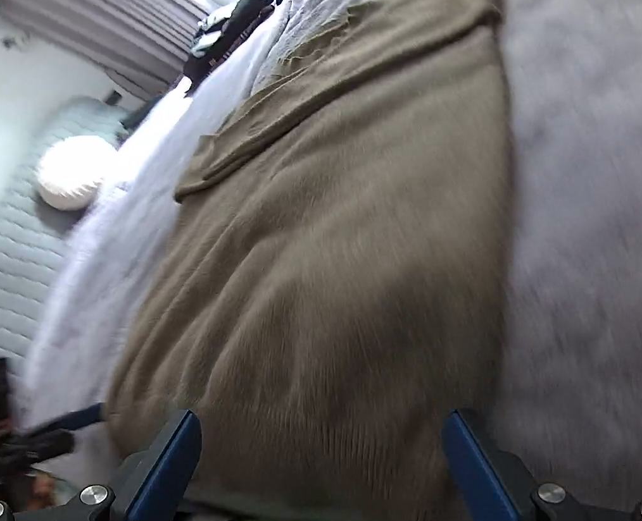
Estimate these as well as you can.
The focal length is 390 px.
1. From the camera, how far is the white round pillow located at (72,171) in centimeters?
134.2
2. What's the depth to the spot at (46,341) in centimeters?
84.7
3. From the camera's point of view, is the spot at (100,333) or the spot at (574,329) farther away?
spot at (100,333)
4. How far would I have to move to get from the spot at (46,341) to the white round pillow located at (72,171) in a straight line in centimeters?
81.9
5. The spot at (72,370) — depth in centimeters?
53.7
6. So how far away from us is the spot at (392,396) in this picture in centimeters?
13.1
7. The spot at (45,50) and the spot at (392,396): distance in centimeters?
277.5
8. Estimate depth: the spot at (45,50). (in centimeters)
173.4
